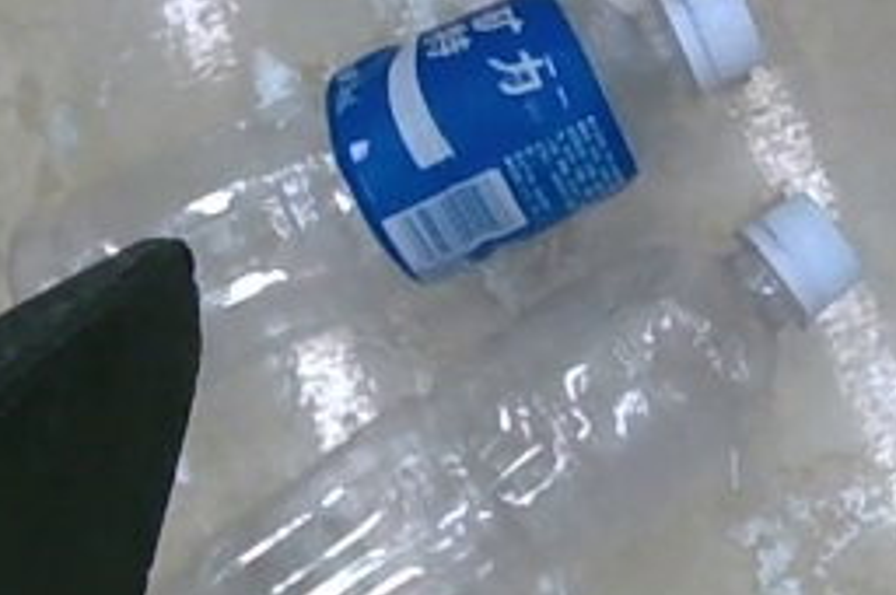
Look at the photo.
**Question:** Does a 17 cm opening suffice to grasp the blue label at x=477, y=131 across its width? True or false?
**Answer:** True

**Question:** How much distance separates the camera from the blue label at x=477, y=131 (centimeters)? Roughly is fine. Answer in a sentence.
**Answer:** The estimated depth of the blue label at x=477, y=131 from the camera is 35 cm.

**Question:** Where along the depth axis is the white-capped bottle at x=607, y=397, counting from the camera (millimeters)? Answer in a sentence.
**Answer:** From where the picture was taken, the white-capped bottle at x=607, y=397 is about 372 mm away.

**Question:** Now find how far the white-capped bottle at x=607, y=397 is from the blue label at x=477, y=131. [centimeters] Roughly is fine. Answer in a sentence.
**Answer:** A straight line from the blue label at x=477, y=131 to the white-capped bottle at x=607, y=397 would be 8 cm long.

